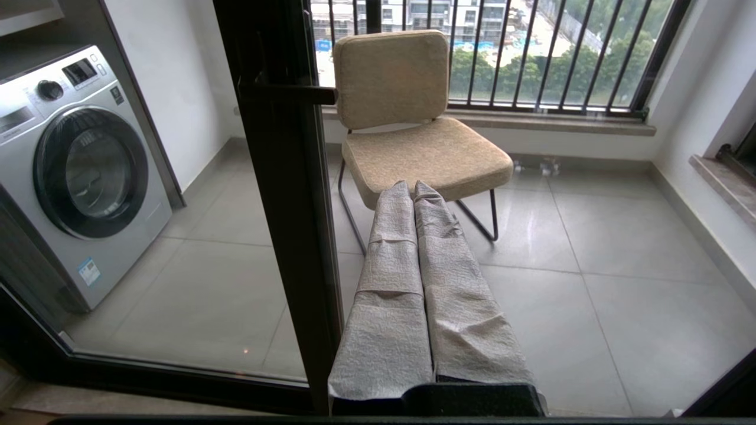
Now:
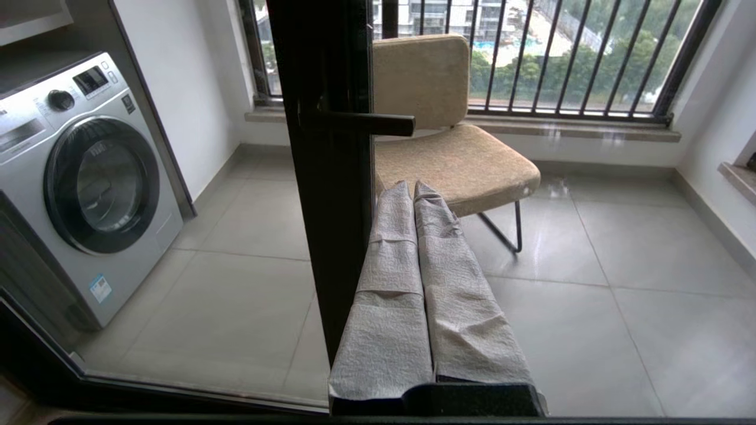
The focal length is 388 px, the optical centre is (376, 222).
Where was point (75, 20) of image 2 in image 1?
[66, 14]
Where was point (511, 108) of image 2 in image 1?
[493, 103]
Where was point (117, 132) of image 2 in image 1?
[106, 122]
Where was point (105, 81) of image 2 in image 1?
[94, 73]
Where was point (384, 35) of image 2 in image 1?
[367, 31]
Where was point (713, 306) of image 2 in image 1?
[679, 291]
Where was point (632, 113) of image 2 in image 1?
[609, 108]
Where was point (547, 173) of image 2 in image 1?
[528, 167]
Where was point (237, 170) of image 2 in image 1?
[226, 163]
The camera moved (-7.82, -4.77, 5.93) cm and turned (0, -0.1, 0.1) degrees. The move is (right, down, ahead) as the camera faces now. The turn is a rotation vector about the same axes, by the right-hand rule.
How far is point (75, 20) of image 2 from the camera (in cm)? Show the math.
Same point in image 1: (66, 14)
Lens distortion: small
Corrected for the turn = (66, 14) rotated by (0, 0.1, -0.1) degrees = (67, 15)
Disparity in x = 67 - 75 = -8 px, too small to triangulate
Depth ~ 134.9 cm
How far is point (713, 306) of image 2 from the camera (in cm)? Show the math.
Same point in image 1: (679, 291)
Lens distortion: small
Corrected for the turn = (679, 291) rotated by (0, 0.1, -0.1) degrees = (680, 291)
Disparity in x = 680 - 713 = -33 px
Pixels from centre = 680 - 376 = 304 px
Depth = (focal length * move right - pixels from centre * move ahead) / disparity = (388 * (-7.82) - 304 * 5.93) / (-33) = (-3034.16 - 1802.72) / (-33) = -4836.88 / (-33) = 146.6 cm
